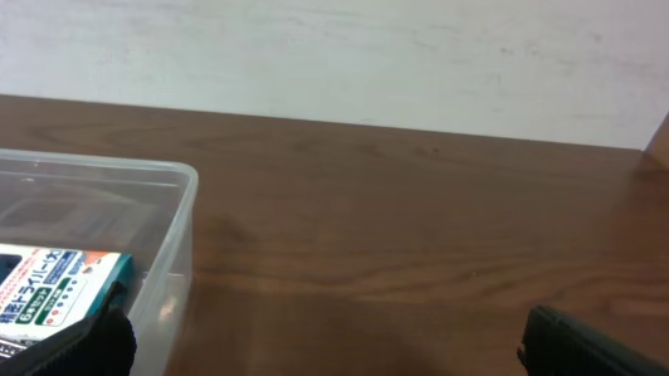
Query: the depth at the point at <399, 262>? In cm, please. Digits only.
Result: 37.0
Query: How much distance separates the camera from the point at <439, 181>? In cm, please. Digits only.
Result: 50.5
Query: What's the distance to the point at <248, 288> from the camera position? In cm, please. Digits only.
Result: 32.3
